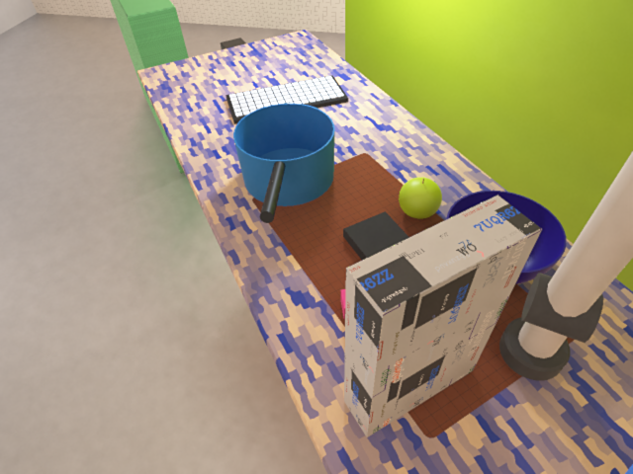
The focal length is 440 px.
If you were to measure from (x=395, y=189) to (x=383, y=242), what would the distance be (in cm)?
17.5

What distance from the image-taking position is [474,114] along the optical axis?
1118mm

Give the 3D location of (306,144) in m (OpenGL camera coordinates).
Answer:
(-0.024, 0.210, -0.993)

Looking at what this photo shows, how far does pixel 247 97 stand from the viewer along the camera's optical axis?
3.764ft

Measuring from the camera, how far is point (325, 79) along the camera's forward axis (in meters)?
1.201

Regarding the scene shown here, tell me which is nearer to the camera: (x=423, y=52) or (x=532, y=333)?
(x=532, y=333)

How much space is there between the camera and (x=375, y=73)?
1.473 m

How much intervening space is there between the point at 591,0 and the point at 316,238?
0.633 m

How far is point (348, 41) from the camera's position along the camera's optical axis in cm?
155.8

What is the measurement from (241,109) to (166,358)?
32.48 inches

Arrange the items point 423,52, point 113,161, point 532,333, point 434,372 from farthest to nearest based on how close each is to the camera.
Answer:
1. point 113,161
2. point 423,52
3. point 532,333
4. point 434,372

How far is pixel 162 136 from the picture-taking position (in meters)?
2.259

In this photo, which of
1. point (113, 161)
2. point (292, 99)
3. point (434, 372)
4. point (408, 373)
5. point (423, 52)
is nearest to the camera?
point (408, 373)

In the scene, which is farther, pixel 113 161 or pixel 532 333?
pixel 113 161

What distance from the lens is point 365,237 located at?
0.784m

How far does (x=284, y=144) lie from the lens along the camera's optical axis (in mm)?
1001

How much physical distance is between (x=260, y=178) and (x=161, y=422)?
847 millimetres

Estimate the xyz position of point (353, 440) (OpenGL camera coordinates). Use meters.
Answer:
(0.048, -0.267, -0.573)

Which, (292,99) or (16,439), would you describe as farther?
(16,439)

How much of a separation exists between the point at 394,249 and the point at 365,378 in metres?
0.160

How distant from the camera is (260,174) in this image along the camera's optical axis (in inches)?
32.78

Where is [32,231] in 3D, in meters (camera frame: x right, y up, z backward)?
(-1.183, 0.023, -1.823)

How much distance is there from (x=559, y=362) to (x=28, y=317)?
1637 mm
